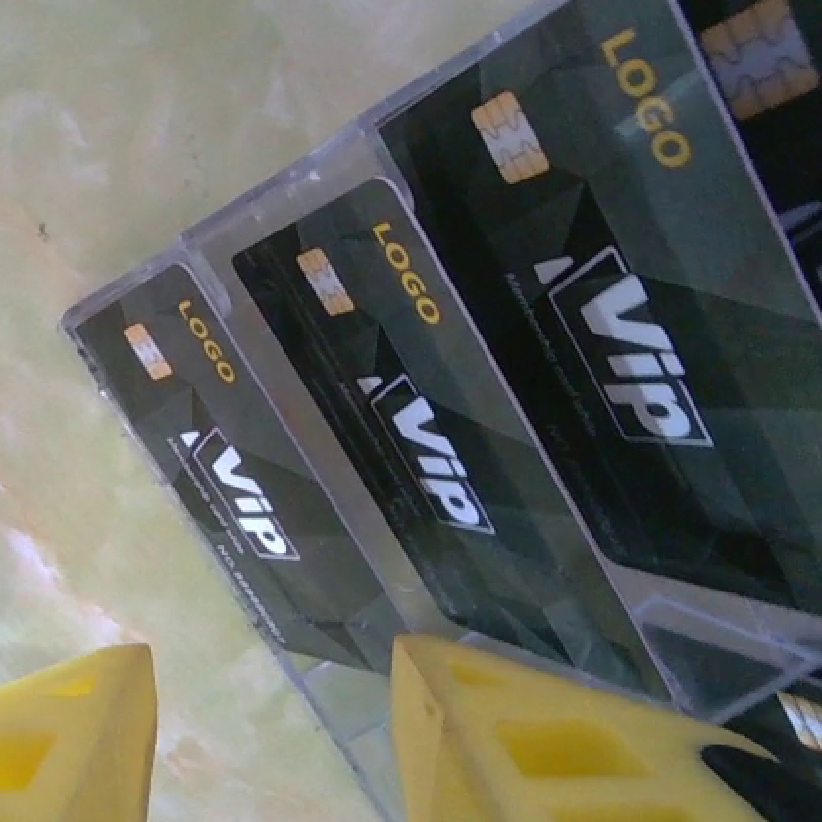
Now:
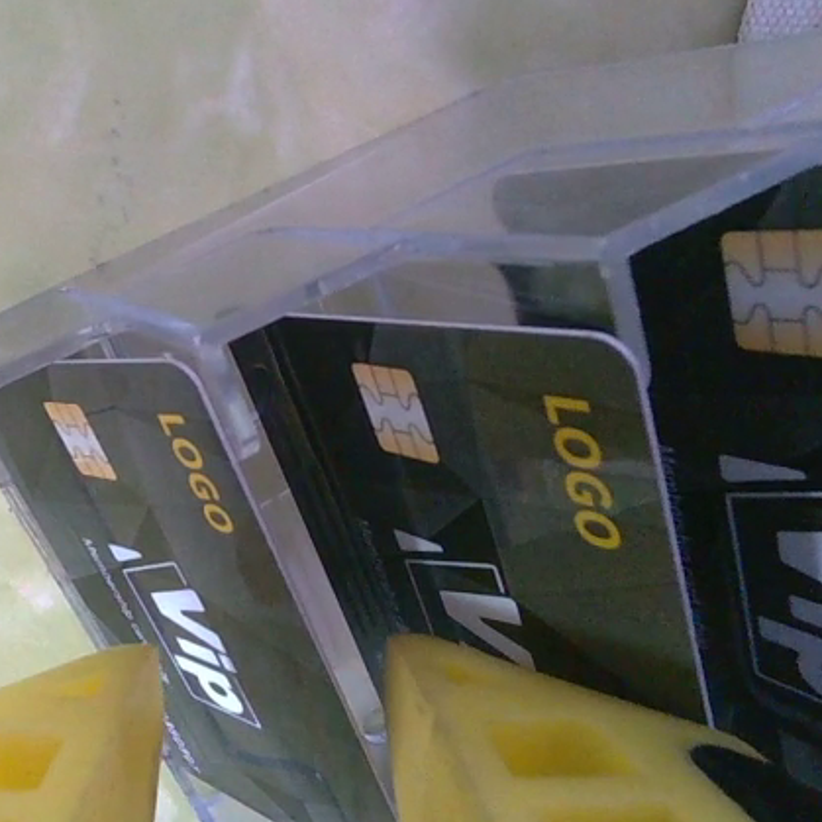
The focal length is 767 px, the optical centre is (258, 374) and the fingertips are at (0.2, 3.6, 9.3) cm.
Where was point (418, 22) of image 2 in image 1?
[402, 34]
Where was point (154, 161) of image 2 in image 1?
[220, 154]
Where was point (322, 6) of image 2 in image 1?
[329, 34]
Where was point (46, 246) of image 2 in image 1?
[153, 218]
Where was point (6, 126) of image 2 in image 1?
[122, 142]
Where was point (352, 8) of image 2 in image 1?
[350, 32]
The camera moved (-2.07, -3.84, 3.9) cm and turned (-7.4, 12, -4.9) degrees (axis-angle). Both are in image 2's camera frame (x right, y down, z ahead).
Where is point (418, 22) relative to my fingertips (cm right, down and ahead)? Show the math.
Same point in image 1: (402, 34)
Lens distortion: small
Corrected for the turn = (402, 34) rotated by (7.4, -12, 4.9) degrees = (278, -76)
Shift in x = 278 - 418 = -140 px
Pixels from centre = 278 - 258 = 20 px
Depth = (focal length * move right - pixels from centre * move ahead) / shift = (767 * (-2.07) - 20 * 3.9) / (-140) = (-1587.69 - 78) / (-140) = -1665.69 / (-140) = 11.9 cm
Right of the camera = (x - centre x) * depth / focal length = (418 - 258) * 11.9 / 767 = 2.5 cm
Down from the camera = (y - centre y) * depth / focal length = (22 - 374) * 11.9 / 767 = -5.5 cm
Offset = (right, down, depth) - fingertips = (2.5, -5.5, 11.9) - (0.2, 3.6, 9.3) = (2.3, -9.1, 2.6) cm
If I closed now, would that point be between the fingertips? no
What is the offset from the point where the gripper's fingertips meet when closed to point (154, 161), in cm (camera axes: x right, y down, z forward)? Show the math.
Same point in image 1: (220, 154)
Lens distortion: small
Corrected for the turn = (220, 154) rotated by (7.4, -12, 4.9) degrees = (74, 23)
Shift in y = 23 - 161 = -138 px
Pixels from centre = 23 - 374 = -351 px
Depth = (focal length * move down - pixels from centre * move ahead) / shift = (767 * (-3.84) - (-351) * 3.9) / (-138) = (-2945.28 - (-1368.9)) / (-138) = -1576.38 / (-138) = 11.4 cm
Right of the camera = (x - centre x) * depth / focal length = (154 - 258) * 11.4 / 767 = -1.5 cm
Down from the camera = (y - centre y) * depth / focal length = (161 - 374) * 11.4 / 767 = -3.2 cm
Offset = (right, down, depth) - fingertips = (-1.5, -3.2, 11.4) - (0.2, 3.6, 9.3) = (-1.7, -6.8, 2.1) cm
If I closed now, would that point be between the fingertips? no
